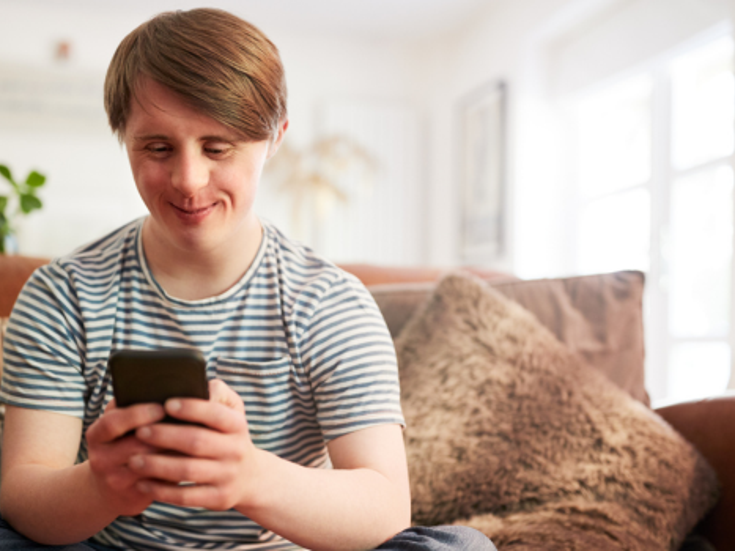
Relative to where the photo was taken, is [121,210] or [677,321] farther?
[121,210]

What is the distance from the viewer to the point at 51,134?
4430mm

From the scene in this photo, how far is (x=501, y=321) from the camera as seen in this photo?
121 cm

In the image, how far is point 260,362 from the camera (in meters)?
0.85

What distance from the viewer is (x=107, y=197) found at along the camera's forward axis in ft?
14.7

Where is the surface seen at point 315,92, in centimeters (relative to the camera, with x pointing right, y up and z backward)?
(-36, 126, -494)

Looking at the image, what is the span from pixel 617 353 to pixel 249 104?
91cm

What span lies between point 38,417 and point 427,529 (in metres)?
0.44

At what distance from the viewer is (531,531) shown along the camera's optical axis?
968 millimetres

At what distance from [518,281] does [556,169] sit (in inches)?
118

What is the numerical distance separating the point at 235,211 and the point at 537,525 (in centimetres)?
59

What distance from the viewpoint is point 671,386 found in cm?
335

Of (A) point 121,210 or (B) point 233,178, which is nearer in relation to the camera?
(B) point 233,178

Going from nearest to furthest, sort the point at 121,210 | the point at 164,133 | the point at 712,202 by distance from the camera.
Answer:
the point at 164,133 → the point at 712,202 → the point at 121,210

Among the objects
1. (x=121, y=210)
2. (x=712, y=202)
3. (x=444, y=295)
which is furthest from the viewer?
(x=121, y=210)

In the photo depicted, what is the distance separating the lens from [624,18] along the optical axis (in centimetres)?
348

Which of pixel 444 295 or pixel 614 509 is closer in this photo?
pixel 614 509

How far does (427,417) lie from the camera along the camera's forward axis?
114cm

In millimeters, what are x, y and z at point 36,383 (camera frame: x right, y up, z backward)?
(-363, -118, -786)

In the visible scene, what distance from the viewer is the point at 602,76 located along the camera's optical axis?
3698mm

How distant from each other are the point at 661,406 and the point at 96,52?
425 centimetres

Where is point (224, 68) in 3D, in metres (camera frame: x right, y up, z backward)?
(-0.14, 0.21, -0.72)

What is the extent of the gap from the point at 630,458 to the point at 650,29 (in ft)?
9.02
